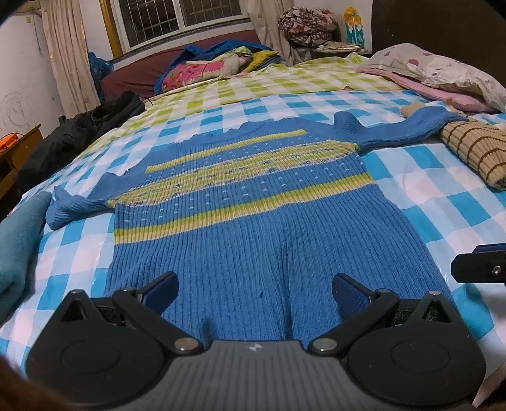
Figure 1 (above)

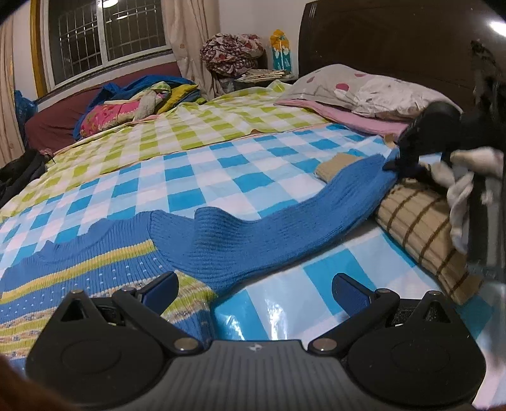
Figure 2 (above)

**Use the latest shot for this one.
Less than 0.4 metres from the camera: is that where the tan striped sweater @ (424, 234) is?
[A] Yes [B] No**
[A] Yes

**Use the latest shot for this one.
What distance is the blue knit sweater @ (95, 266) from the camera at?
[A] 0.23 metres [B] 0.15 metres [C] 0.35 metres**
[A] 0.23 metres

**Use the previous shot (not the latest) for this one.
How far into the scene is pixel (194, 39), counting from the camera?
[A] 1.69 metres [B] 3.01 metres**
[A] 1.69 metres

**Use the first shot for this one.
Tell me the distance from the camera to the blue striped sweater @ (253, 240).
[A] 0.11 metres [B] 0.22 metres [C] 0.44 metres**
[B] 0.22 metres

